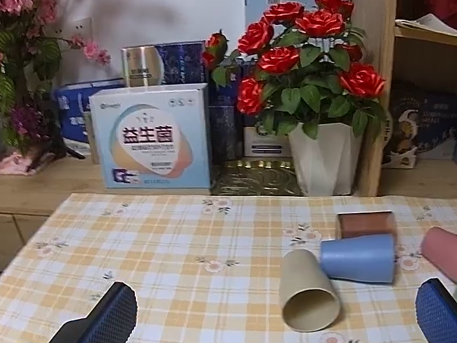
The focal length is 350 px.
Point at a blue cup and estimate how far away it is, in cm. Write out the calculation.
Position in the image: (362, 257)
Edge pixels: (320, 258), (394, 258)
Apparent size = 394 - 320 = 74 px
Physical size ≈ 10.5 cm
Depth = focal length · physical size / apparent size = 350 · 10.5 / 74 = 49.7 cm
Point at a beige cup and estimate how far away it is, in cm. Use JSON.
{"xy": [309, 300], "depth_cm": 44.6}
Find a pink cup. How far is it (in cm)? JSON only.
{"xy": [456, 255], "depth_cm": 46.6}
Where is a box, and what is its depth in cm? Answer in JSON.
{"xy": [152, 140], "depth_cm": 76.2}
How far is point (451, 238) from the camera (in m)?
0.494
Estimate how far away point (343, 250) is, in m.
0.481
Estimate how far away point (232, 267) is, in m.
0.528
